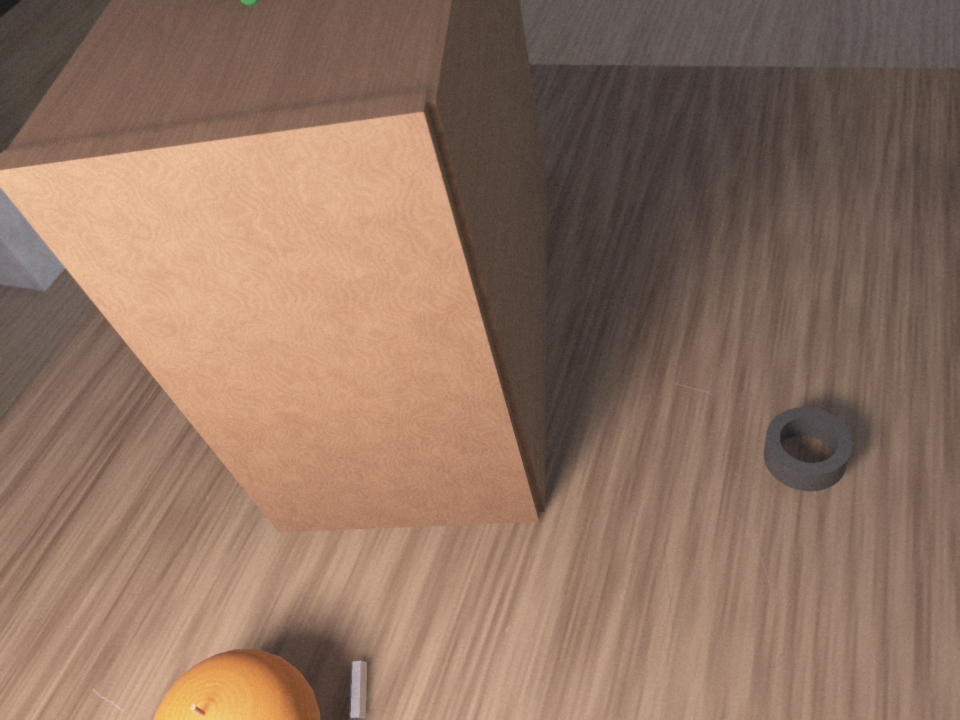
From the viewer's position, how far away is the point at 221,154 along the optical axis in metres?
0.295

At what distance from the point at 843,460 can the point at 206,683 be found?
0.363 metres

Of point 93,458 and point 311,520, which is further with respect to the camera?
point 93,458

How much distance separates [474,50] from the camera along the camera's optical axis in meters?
0.372

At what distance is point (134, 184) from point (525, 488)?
265 millimetres

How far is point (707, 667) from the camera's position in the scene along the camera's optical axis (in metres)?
0.424

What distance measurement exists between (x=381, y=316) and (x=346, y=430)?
0.096m

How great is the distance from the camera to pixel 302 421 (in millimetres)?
426

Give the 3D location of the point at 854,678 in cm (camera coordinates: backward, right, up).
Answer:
(-40.7, 18.9, -16.1)

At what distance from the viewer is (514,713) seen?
428mm

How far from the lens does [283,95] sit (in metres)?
0.302

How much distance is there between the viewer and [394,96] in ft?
0.938

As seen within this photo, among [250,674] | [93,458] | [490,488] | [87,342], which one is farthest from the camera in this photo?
[87,342]

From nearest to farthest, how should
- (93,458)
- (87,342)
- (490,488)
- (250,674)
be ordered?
(250,674), (490,488), (93,458), (87,342)

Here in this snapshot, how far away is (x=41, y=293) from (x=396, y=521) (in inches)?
64.47

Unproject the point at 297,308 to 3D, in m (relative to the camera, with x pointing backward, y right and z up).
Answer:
(-0.358, -0.081, 0.023)

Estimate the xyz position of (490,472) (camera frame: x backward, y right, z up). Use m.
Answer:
(-0.455, 0.006, -0.064)

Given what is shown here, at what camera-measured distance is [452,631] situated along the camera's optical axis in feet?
1.519

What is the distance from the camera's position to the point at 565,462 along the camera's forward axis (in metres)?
0.520

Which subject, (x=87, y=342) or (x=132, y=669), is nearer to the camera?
(x=132, y=669)

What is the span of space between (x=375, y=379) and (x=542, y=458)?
0.513ft

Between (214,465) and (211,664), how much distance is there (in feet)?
0.642

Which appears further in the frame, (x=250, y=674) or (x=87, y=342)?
(x=87, y=342)
